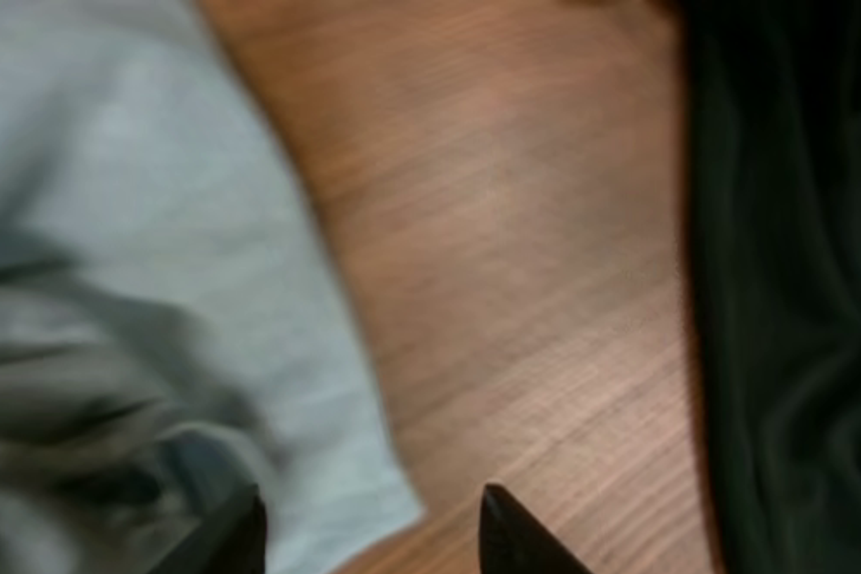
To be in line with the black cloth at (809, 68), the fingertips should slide 20cm to the right.
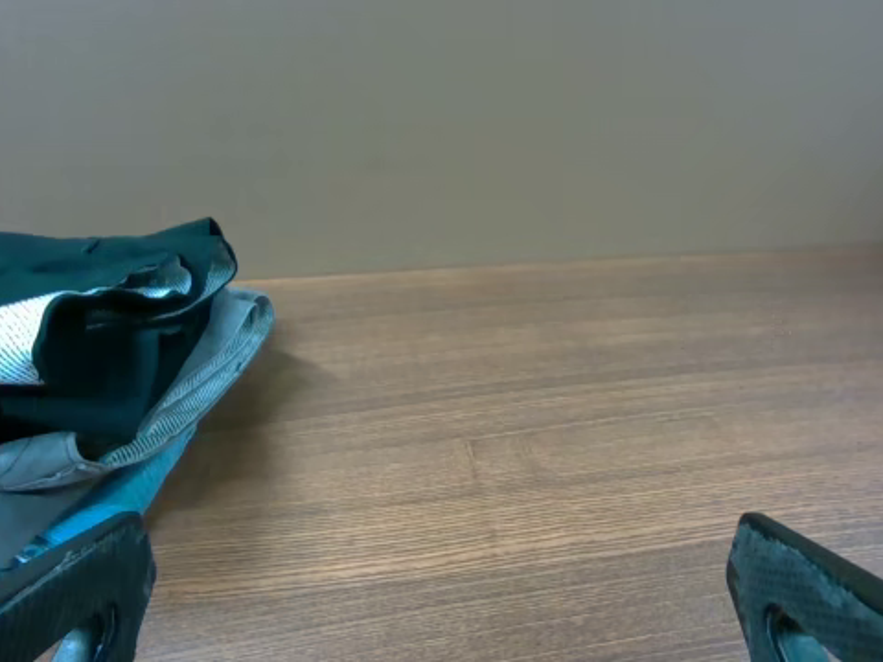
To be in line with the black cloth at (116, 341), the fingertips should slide 15cm to the left.
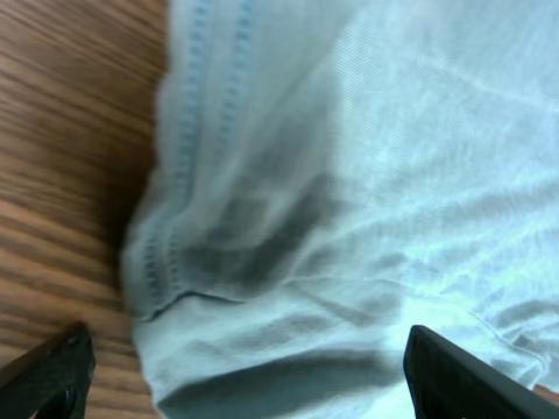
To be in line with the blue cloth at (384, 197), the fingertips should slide 4cm to the right.
